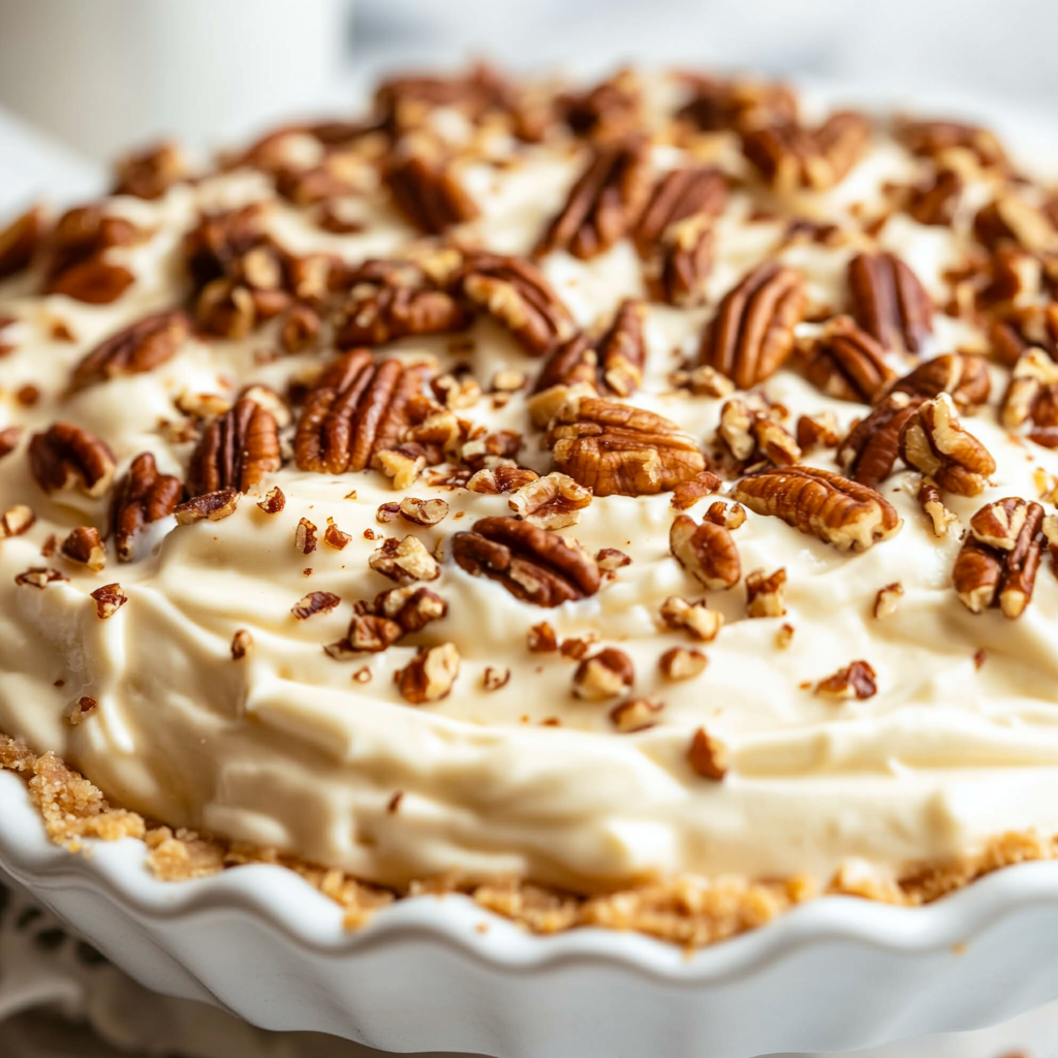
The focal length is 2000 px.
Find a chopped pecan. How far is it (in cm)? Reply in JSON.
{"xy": [820, 504], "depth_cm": 36.2}
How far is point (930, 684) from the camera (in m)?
0.35
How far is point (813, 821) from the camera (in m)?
0.34
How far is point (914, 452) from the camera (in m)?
0.38
